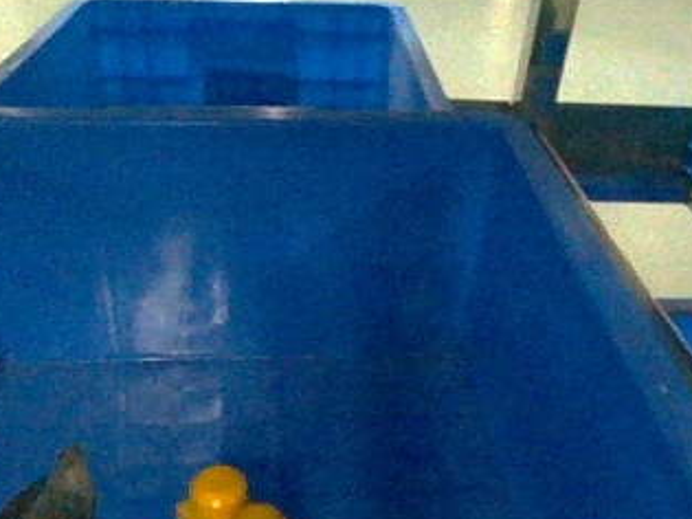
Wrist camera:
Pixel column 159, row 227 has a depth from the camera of 54 cm.
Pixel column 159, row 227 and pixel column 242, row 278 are 6 cm apart.
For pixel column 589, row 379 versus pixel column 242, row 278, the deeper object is pixel column 242, row 278.
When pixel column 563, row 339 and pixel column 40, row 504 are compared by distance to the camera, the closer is pixel column 40, row 504.
